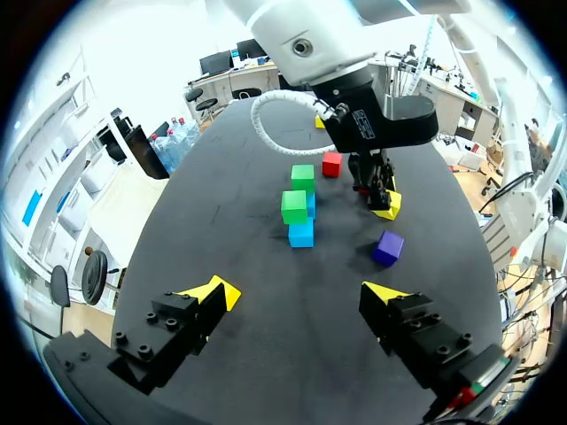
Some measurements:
Grasp planning: width of the green cube seen at <294, 199>? Answer in meters. Format: JSON
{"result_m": 0.030}
distance camera the red cube seen at <331, 158>
Answer in meters. Format: JSON
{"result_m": 0.310}
Checking: how far is the blue cube seen at <299, 234> from my camera right now? Answer in meters. Format: JSON
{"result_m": 0.228}
I want to know how far the purple cube seen at <386, 252> is from the camera. Answer in meters. Format: JSON
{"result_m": 0.199}
